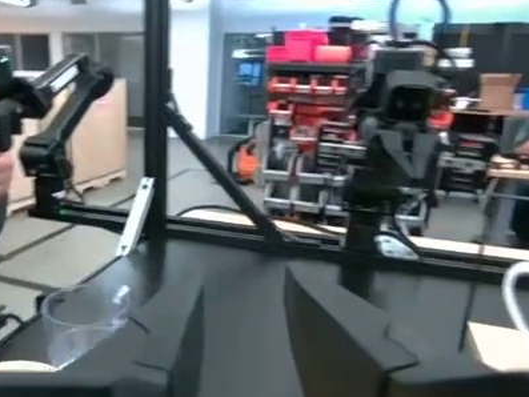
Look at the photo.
**Question:** How far are the tips of the gripper jaws from the handle at (x=524, y=269)?
**Answer:** roughly 32.8 cm

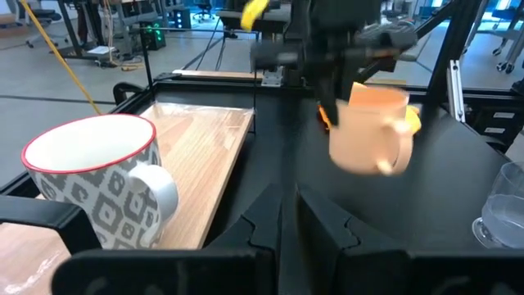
**Question:** How far are the tips of the gripper jaws from the handle at (x=150, y=176)?
**Answer:** roughly 10.6 cm

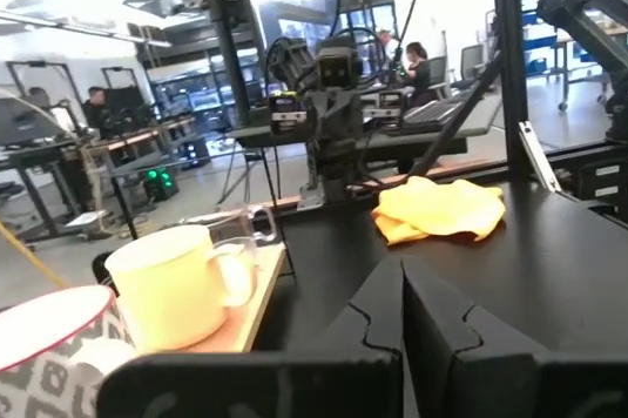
**Question:** How far are the tips of the gripper jaws from the handle at (x=238, y=276)?
**Answer:** roughly 26.2 cm

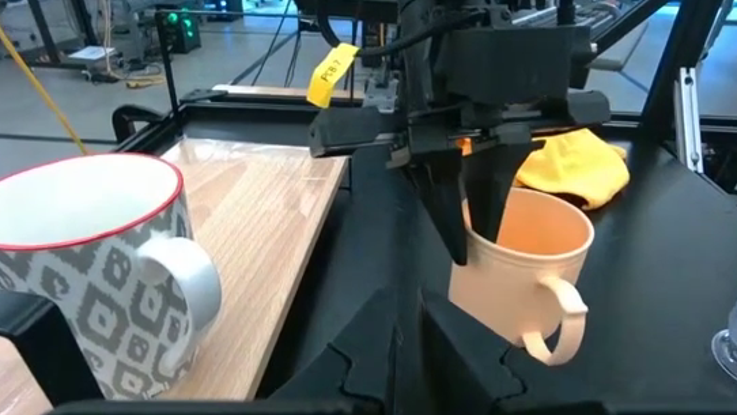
**Question:** How far are the tips of the gripper jaws from the white patterned mug?
**Answer:** roughly 12.1 cm

